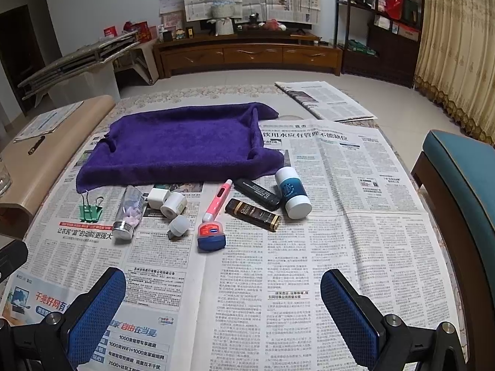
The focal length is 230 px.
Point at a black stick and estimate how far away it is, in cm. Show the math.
Position in the image: (257, 188)
Edge pixels: (234, 181), (280, 206)
Apparent span = √((280 - 234)² + (206 - 181)²) = 52 px
Real span ≈ 8.2 cm
Distance from the camera = focal length × real span / apparent span = 230 × 8.2 / 52 = 36.3 cm
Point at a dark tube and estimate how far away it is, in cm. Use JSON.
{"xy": [254, 214], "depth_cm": 31.5}
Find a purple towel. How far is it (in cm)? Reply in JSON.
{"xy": [182, 147], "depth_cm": 44.5}
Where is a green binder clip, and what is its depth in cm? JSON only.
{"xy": [91, 211], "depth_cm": 36.1}
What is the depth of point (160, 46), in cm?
178.1
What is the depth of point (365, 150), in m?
0.41
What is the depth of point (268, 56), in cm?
181.6
